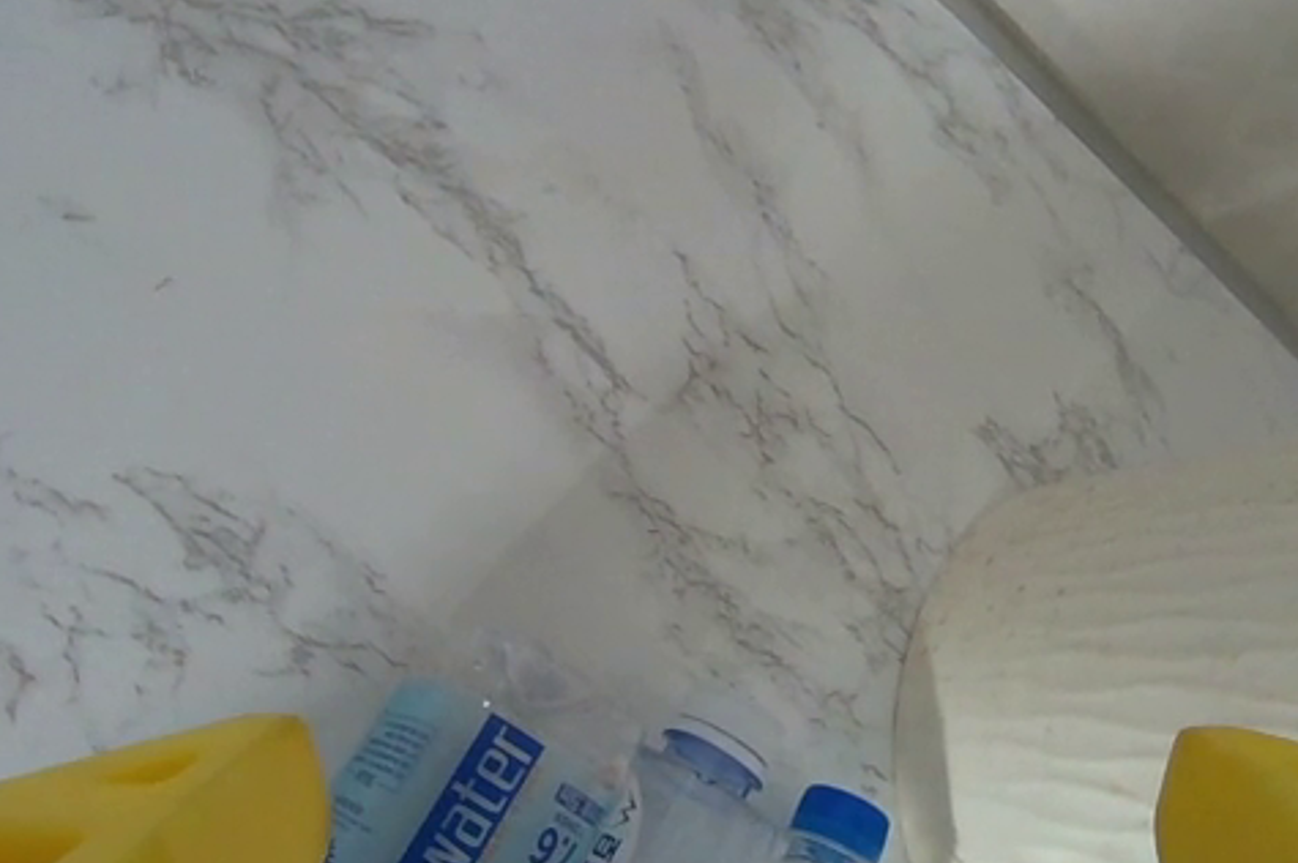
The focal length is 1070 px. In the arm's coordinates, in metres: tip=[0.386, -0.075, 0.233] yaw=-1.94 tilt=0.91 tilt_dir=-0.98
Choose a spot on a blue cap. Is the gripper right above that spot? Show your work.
Blue cap: pixel (834, 817)
Where the gripper would land: (226, 687)
Gap right in the picture ≈ 0.173 m
Gap up in the picture ≈ -0.040 m
Picture right, in the arm's axes = (cos(yaw), sin(yaw)) = (cos(-1.94), sin(-1.94)) = (-0.361, -0.933)
Picture up, in the arm's axes = (-sin(yaw), cos(yaw)) = (0.933, -0.361)
Move = gap right × picture right + gap up × picture up = 0.173 × (-0.361, -0.933) + (-0.040) × (0.933, -0.361) = (-0.100, -0.147) m
New position = tip + move = (0.386, -0.075) + (-0.100, -0.147) = (0.286, -0.222) m
Distance to move = √((-0.100)² + (-0.147)²) = 0.178 m
Lined up (within 0.02 m)? 0.178 ≥ 0.02, so no
